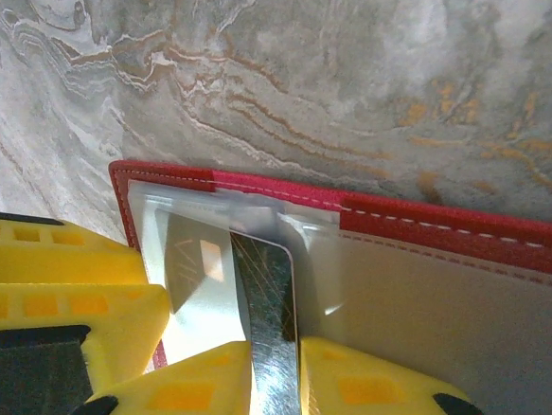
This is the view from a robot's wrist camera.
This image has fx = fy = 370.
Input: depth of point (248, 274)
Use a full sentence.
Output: From the lens, point (248, 274) is about 9.6 centimeters away.
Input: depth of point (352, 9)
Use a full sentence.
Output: From the lens, point (352, 9) is about 6.4 centimeters away.
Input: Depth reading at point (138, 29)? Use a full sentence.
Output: The distance between the lens and point (138, 29) is 10.5 centimeters.
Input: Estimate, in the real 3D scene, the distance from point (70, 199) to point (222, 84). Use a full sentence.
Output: A straight line from point (70, 199) to point (222, 84) would be 14.2 centimeters long.
